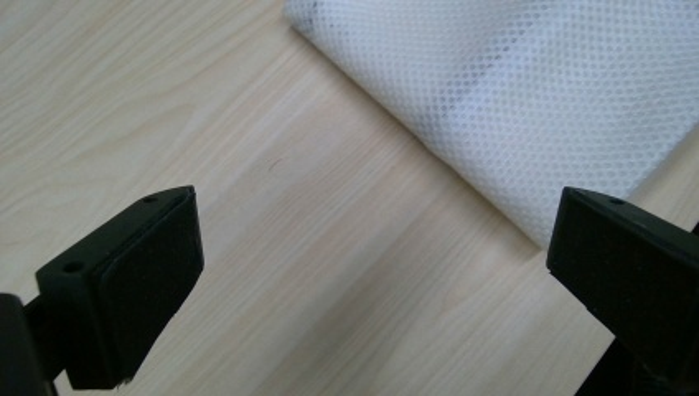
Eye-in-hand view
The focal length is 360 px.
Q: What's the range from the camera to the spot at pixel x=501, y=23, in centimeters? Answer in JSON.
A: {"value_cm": 19.7}
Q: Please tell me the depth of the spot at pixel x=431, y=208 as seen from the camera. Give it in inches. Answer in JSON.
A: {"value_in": 7.3}
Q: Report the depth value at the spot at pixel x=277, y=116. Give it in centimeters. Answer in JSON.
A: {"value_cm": 19.7}
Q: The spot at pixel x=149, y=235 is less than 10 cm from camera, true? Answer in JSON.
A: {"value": true}
